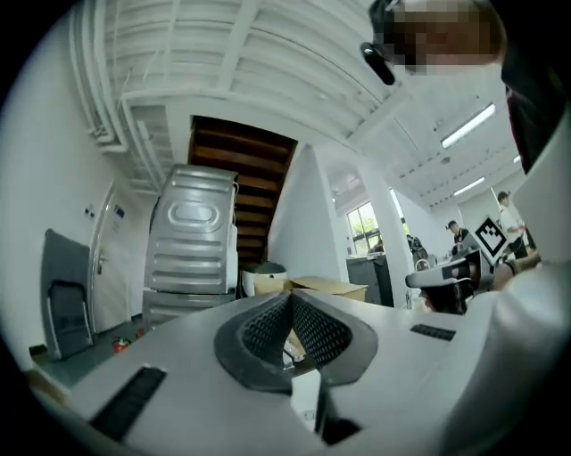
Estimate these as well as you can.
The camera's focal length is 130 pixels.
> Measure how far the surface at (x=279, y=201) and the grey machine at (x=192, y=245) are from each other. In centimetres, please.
171.6
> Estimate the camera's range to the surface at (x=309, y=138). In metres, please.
1.368
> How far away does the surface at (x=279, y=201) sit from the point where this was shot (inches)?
88.5
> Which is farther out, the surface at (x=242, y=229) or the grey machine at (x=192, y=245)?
surface at (x=242, y=229)
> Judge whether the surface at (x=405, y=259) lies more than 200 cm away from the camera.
No
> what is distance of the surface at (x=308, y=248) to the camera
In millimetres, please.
1394
